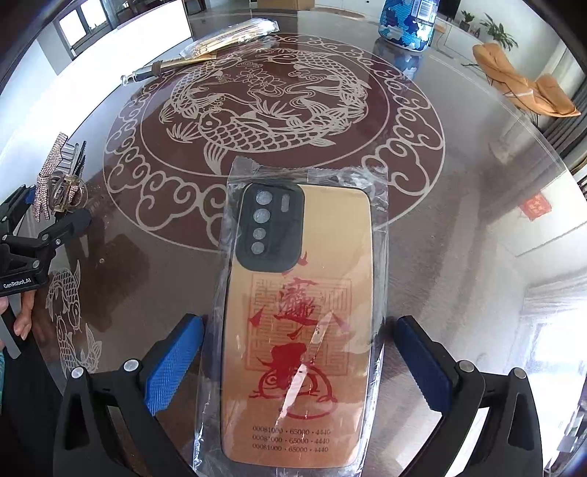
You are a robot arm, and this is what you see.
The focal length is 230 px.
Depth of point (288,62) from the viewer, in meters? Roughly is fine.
Approx. 0.18m
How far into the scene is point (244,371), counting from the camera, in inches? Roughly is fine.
Approx. 4in
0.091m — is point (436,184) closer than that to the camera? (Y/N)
N
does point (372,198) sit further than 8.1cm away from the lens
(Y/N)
Y
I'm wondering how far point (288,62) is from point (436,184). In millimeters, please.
Approx. 200mm
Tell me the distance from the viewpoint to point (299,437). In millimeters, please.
Approx. 82mm
